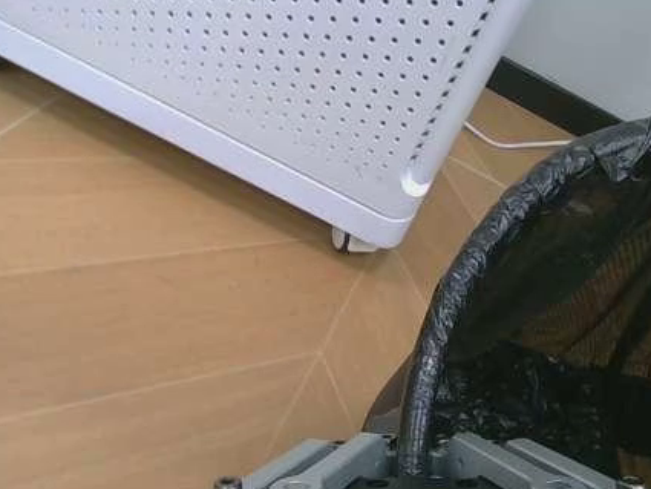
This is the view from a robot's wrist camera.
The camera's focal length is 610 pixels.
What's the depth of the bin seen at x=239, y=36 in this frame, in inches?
20.8

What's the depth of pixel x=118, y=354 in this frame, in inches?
21.0

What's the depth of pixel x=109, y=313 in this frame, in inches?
21.9

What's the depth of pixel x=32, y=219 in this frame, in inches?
23.7

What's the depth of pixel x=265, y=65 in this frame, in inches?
21.1

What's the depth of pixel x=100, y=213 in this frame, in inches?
24.8

